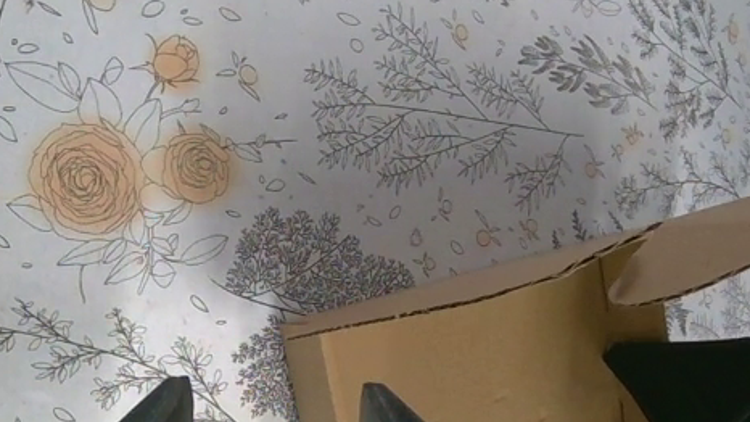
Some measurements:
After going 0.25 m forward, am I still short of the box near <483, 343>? no
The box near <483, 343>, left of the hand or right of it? right
